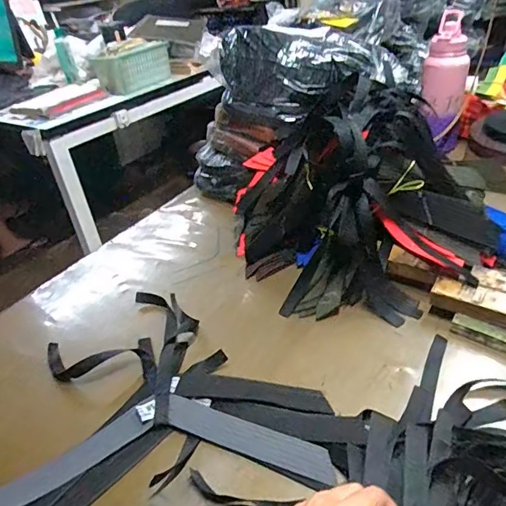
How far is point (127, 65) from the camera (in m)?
1.561
